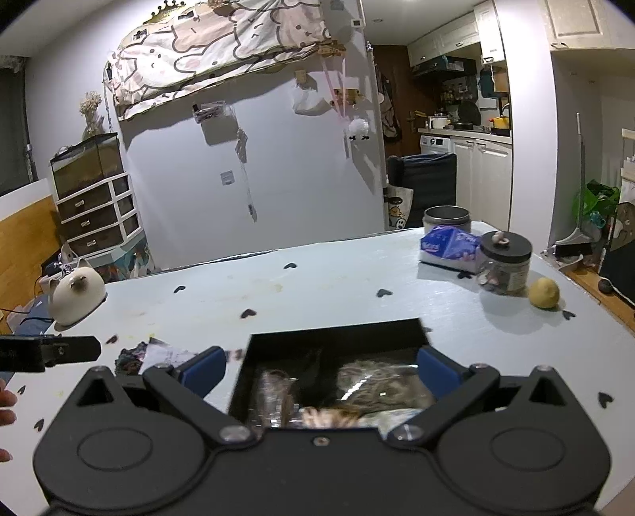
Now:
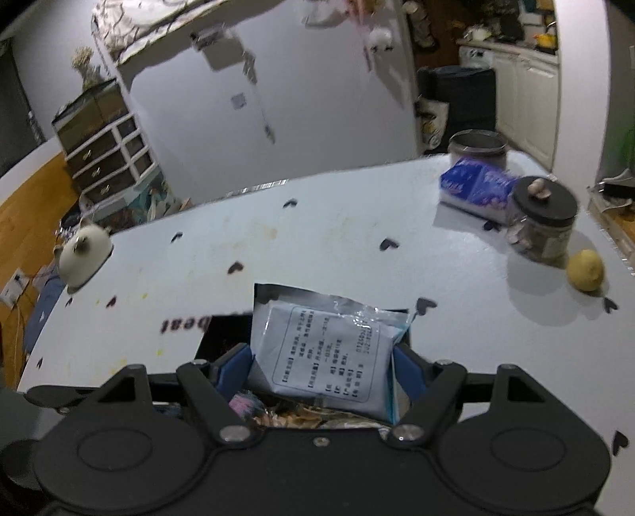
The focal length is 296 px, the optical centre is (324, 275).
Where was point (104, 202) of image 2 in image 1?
[90, 255]
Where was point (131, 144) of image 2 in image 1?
[122, 203]
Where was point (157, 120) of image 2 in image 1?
[149, 184]
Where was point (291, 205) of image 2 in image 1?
[292, 266]
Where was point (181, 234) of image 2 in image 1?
[184, 287]
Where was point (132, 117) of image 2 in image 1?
[126, 177]
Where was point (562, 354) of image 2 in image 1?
[537, 350]
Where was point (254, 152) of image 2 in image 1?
[236, 228]
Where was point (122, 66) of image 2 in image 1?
[125, 122]
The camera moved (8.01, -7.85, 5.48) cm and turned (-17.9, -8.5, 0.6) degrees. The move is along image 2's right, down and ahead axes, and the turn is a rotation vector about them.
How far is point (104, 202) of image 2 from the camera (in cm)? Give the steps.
Same point in image 1: (90, 255)
Lens distortion: too large to triangulate
Estimated depth ≈ 97.4 cm
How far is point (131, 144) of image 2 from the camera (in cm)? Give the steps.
Same point in image 1: (122, 203)
Lens distortion: too large to triangulate
Estimated depth ≈ 93.8 cm
